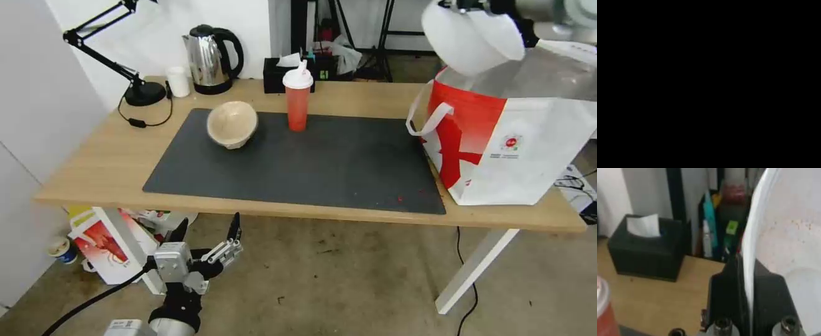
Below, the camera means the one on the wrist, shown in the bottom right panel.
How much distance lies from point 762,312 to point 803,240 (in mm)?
121

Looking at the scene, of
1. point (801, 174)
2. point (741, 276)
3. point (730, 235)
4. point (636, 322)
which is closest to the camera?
point (741, 276)

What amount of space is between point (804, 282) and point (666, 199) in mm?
783

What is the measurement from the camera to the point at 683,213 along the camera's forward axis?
87.0 cm

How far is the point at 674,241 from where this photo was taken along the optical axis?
676 mm

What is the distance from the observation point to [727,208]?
1187 millimetres

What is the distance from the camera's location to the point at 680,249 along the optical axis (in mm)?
711

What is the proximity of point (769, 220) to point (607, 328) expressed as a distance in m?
0.40

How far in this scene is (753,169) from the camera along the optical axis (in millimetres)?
1938

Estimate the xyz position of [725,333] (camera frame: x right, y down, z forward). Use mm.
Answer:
(6, 23, 85)

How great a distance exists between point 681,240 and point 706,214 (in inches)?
12.65

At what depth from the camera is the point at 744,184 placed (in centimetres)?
121.9

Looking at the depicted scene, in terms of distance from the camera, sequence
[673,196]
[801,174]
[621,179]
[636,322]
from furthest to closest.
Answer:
[673,196]
[621,179]
[636,322]
[801,174]

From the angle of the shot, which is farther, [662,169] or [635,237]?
[662,169]

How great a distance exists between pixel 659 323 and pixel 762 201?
547 mm

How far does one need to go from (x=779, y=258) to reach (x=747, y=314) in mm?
98

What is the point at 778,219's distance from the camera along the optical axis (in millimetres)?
184

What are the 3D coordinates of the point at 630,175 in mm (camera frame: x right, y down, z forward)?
(-240, -175, 726)

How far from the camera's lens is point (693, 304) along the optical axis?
64.7cm

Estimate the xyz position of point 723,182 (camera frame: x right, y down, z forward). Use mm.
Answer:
(81, -274, 1212)

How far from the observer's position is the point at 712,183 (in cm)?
132.2

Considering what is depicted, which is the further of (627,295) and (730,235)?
(730,235)

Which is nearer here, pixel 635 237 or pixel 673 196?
pixel 635 237
